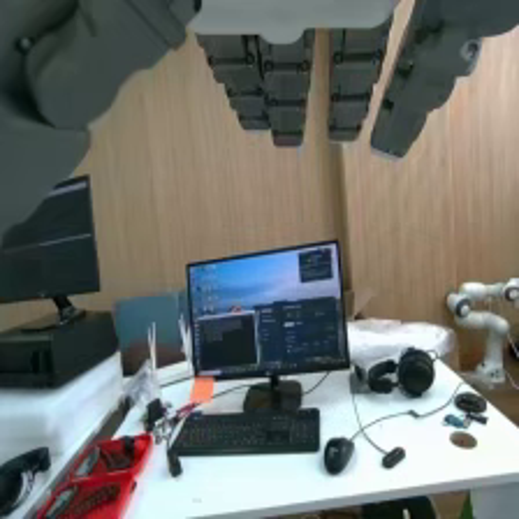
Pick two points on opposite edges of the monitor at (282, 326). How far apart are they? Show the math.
Actual size: about 52.6 cm
Edge pixels: (193, 338), (343, 319)
Size in pixels = sqrt((343 - 193)^2 + (338 - 319)^2) = 151 px
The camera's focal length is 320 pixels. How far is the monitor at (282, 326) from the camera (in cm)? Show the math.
Depth = focal length * actual size / size in pixels = 320 * 52.6 / 151 = 111.5 cm
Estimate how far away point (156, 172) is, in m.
2.841
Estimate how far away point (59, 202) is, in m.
1.208
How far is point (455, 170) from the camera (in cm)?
253.3
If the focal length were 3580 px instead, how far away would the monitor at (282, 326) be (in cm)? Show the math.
Depth = focal length * actual size / size in pixels = 3580 * 52.6 / 151 = 1247.1 cm
